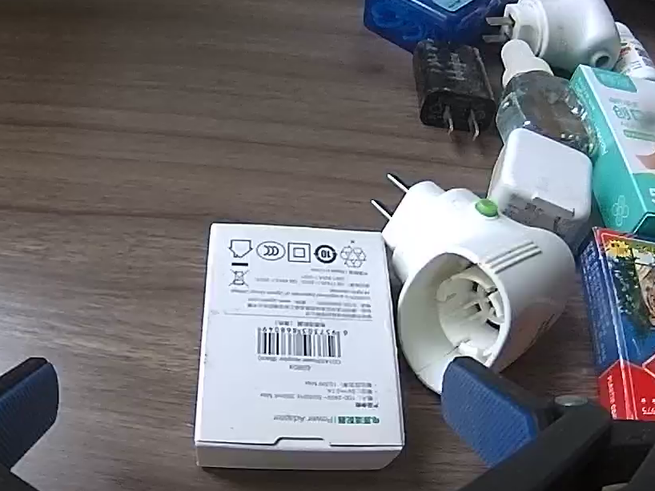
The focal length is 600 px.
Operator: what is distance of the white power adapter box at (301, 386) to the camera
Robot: around 0.165 m
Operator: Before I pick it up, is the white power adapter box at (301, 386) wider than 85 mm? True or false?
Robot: false
